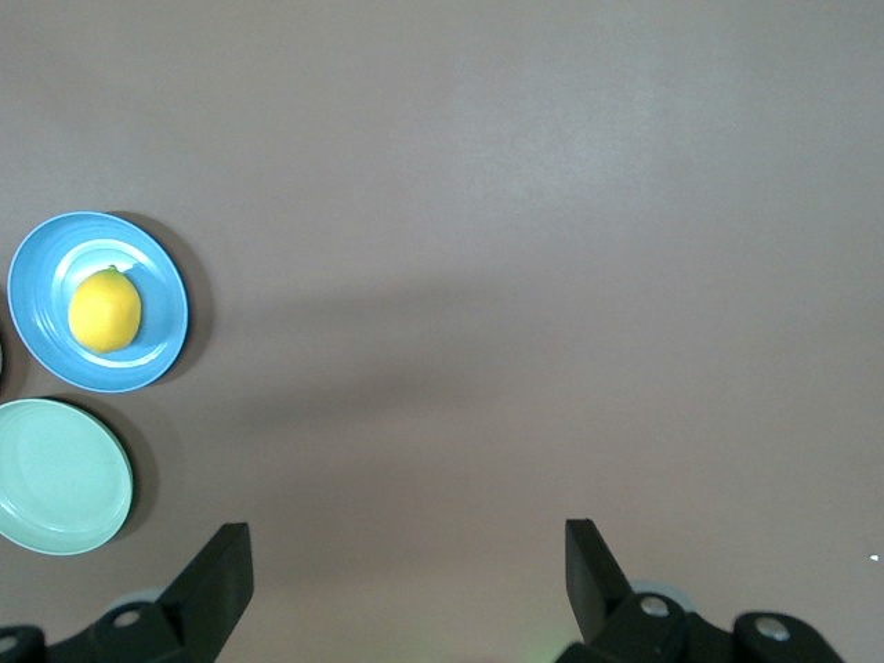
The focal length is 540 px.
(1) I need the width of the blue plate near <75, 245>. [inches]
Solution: Roughly 7.8 in
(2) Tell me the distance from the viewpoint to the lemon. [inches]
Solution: Roughly 21.1 in
